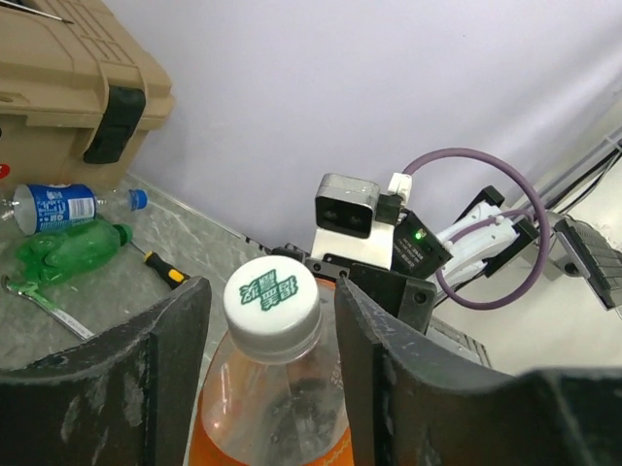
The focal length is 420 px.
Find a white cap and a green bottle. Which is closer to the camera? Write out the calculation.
White cap: pixel (270, 291), depth: about 12.8 cm
Green bottle: pixel (58, 254), depth: about 45.0 cm
Compare the depths: 12.8 < 45.0
Closer to the camera: white cap
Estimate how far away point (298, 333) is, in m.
0.124
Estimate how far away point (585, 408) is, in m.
0.032
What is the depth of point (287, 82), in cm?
66.3
